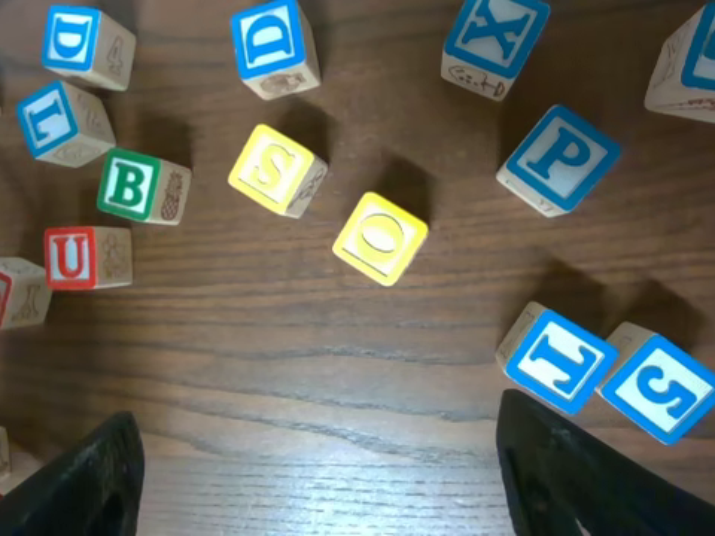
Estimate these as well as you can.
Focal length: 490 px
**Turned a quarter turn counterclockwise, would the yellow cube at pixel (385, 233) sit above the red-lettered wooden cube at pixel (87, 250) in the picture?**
yes

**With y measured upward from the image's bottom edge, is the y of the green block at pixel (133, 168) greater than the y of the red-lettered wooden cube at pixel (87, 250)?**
yes

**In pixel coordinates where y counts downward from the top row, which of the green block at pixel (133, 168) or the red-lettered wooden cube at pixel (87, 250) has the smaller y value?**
the green block

